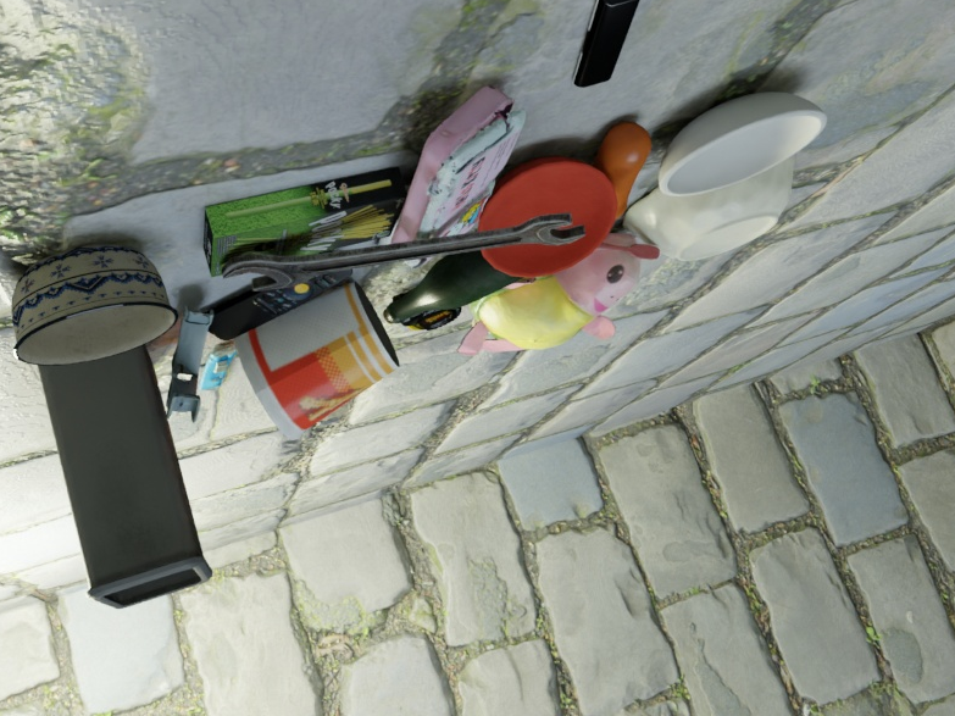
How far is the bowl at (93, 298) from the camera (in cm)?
81.1
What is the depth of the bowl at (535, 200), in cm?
94.0
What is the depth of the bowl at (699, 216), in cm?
117.0
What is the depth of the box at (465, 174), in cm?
82.7
